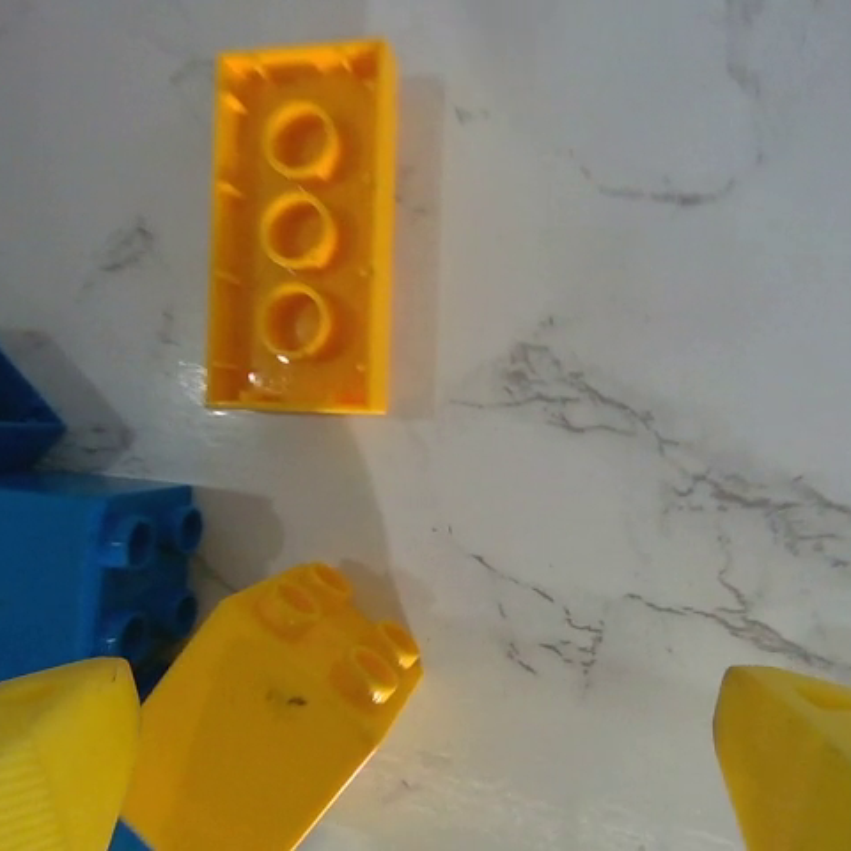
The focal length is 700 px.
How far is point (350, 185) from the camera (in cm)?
12.0
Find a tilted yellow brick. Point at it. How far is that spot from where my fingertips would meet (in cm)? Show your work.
Where the fingertips would meet: pixel (427, 700), depth: about 9.3 cm
Tilted yellow brick: pixel (282, 727), depth: about 10.2 cm
Ahead = object depth - fingertip depth = 10.2 - 9.3 = 0.9 cm
Right of the fingertips: about -2.1 cm
Down from the fingertips: about 0.7 cm
Straight-line distance = sqrt(ahead^2 + right^2 + down^2) = sqrt(0.9^2 + (-2.1)^2 + 0.7^2) = 2.4 cm
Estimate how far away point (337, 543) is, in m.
0.133
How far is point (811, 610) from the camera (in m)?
0.115
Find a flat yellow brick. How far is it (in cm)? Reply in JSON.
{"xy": [300, 222], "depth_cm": 12.4}
